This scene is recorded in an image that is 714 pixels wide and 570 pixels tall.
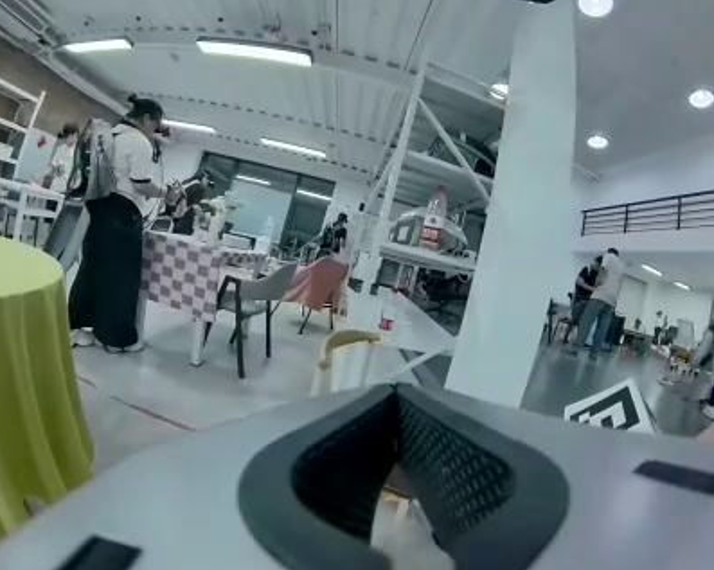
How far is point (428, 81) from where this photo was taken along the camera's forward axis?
3.583 ft

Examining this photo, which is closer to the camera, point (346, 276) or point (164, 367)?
point (164, 367)

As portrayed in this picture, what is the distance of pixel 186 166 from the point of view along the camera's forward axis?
15.436ft

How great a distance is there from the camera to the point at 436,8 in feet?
4.552

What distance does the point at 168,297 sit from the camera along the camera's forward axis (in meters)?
1.598

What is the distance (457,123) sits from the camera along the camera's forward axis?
54.66 inches

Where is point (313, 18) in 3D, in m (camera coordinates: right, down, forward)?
(-0.468, -2.377, 1.790)

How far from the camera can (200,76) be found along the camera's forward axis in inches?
121.34

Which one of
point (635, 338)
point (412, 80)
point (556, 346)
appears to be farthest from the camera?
point (635, 338)

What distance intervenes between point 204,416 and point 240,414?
0.606 feet

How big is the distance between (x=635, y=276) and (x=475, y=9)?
28.901 feet

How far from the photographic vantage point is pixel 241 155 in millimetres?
4880

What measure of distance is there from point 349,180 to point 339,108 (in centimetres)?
166.1

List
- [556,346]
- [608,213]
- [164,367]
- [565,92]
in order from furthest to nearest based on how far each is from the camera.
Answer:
[608,213], [556,346], [164,367], [565,92]

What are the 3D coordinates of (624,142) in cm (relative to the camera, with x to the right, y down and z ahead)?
(653.1, -337.4, 421.0)

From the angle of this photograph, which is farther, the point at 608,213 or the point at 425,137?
the point at 608,213

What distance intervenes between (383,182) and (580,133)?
691.0 centimetres

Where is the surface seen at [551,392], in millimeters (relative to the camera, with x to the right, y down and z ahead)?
(1735, 1039, 2056)

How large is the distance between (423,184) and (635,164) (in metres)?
7.912

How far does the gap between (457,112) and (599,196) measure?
309.61 inches

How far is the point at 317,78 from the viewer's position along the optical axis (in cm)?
277.8

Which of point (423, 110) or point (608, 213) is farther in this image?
point (608, 213)

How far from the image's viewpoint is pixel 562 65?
2.631ft
